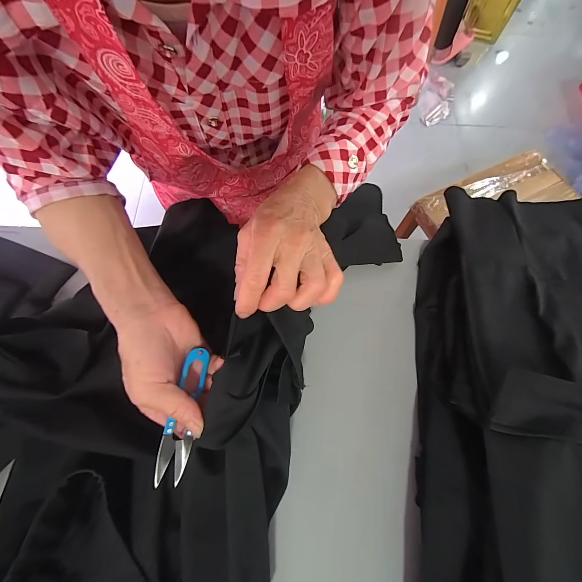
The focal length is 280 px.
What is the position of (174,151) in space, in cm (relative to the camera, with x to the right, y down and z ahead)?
(-10.9, -13.0, 26.0)

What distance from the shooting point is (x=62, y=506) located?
250 mm

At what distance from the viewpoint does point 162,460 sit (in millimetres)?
215

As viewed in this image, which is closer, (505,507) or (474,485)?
(505,507)

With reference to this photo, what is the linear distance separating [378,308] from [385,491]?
206 millimetres

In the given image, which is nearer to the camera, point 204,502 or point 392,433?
point 204,502

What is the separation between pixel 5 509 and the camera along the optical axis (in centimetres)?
27.0

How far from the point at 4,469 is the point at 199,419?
0.26m

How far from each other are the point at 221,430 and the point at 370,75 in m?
0.32

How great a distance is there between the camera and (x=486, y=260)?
0.31 meters

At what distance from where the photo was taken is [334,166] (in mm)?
264

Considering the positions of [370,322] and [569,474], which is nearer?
[569,474]

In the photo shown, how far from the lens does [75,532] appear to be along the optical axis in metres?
0.27

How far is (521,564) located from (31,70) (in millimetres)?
470

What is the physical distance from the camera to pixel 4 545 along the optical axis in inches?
10.07

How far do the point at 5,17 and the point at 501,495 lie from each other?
431mm

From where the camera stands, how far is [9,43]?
15.4 cm

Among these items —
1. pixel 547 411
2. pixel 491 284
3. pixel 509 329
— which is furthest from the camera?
pixel 491 284

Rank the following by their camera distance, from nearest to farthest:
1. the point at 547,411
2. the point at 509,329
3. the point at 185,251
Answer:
the point at 547,411 < the point at 509,329 < the point at 185,251

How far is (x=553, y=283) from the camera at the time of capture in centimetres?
32.1

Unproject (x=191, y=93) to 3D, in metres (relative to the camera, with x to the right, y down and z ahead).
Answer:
(-0.081, -0.160, 0.226)

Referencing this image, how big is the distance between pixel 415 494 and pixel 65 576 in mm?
345

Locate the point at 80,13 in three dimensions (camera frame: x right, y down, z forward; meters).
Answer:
(-0.115, -0.151, 0.152)
